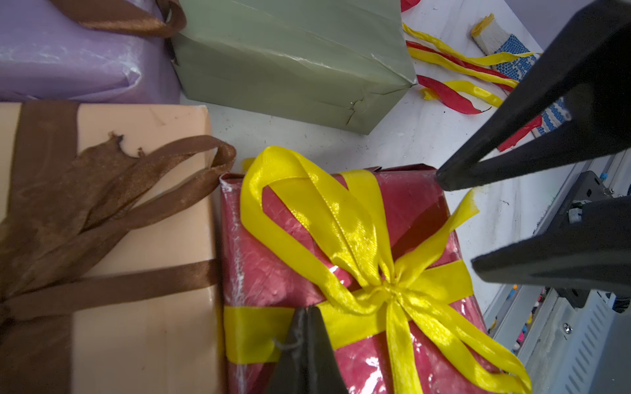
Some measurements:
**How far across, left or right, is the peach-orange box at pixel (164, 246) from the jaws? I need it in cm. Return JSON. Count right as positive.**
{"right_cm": -6.4}

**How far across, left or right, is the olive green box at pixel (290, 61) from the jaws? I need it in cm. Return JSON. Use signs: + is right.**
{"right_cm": -1.3}

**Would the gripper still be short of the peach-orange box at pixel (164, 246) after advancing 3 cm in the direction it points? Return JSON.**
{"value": false}

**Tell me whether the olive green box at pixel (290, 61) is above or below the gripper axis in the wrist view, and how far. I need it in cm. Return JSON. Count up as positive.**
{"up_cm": 9.5}

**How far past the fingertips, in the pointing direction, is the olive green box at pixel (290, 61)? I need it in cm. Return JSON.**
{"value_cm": 10.6}

